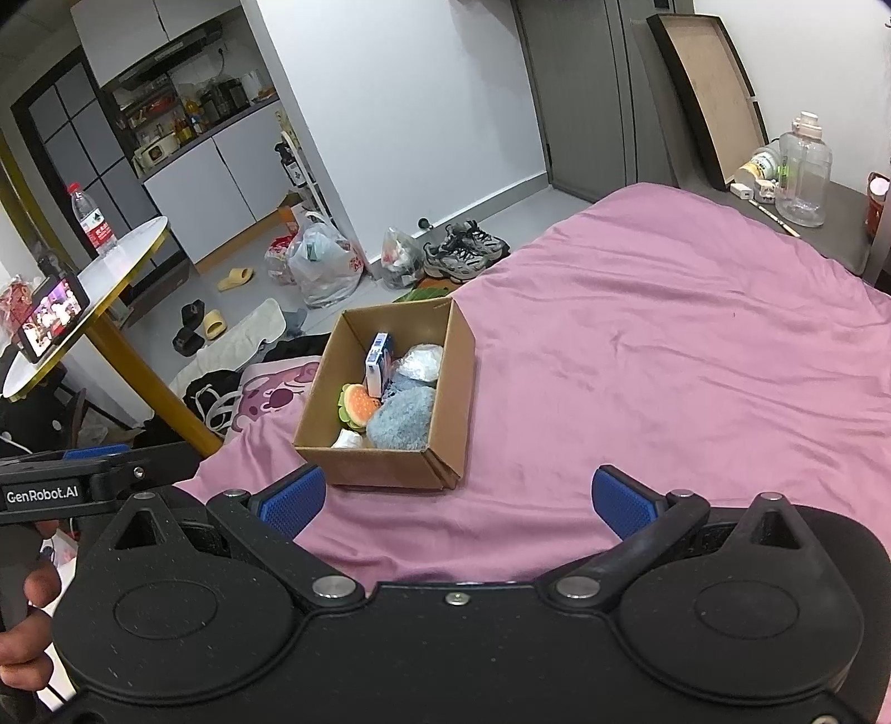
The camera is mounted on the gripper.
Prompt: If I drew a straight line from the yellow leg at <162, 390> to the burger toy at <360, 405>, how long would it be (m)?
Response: 0.719 m

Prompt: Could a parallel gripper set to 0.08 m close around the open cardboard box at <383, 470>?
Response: no

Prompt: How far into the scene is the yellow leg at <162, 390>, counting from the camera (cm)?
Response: 84.1 cm

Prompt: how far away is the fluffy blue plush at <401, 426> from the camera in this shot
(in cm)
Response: 38.3 cm

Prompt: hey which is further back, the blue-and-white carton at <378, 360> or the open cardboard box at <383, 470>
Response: the blue-and-white carton

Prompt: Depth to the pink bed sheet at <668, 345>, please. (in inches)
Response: 17.5 in

